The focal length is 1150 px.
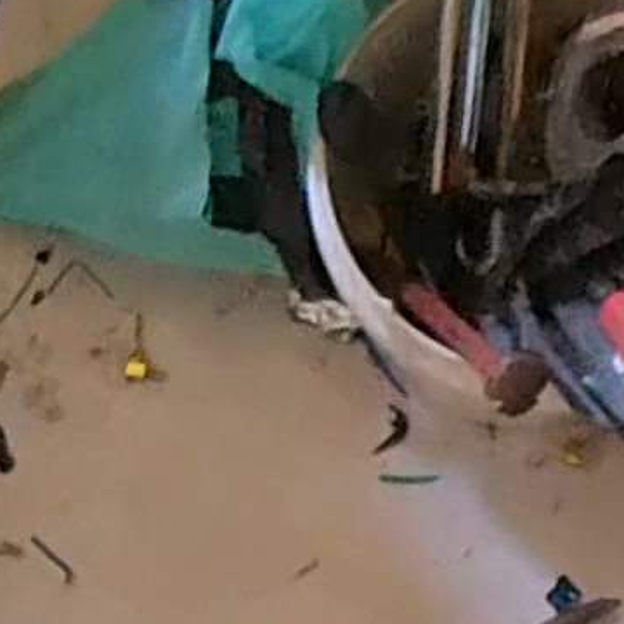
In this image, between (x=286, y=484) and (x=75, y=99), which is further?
(x=286, y=484)

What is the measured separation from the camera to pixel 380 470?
653mm

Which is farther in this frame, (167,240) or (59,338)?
(59,338)

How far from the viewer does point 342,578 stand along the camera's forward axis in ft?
2.10

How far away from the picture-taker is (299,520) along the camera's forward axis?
0.65m

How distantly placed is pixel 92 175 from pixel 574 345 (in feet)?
0.86

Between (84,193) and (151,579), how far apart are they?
215mm

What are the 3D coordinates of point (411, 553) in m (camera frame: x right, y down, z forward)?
(0.055, 0.134, 0.642)

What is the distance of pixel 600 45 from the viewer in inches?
21.66

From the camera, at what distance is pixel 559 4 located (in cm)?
60.4

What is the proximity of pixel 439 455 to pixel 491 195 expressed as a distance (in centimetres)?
17.2

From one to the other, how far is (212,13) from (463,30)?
12.2cm

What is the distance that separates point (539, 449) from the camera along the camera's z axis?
654 millimetres

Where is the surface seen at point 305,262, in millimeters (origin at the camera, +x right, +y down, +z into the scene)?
(-3, -25, 586)

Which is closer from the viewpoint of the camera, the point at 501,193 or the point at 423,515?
the point at 501,193

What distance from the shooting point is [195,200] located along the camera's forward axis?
582 mm

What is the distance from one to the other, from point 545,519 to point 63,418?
0.911 ft

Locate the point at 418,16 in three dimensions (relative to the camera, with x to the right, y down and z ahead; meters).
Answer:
(0.054, -0.150, 0.584)

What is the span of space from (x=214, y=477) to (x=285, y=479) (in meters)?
0.04

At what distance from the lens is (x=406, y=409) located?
66.4 centimetres

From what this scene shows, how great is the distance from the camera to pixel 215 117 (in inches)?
22.11
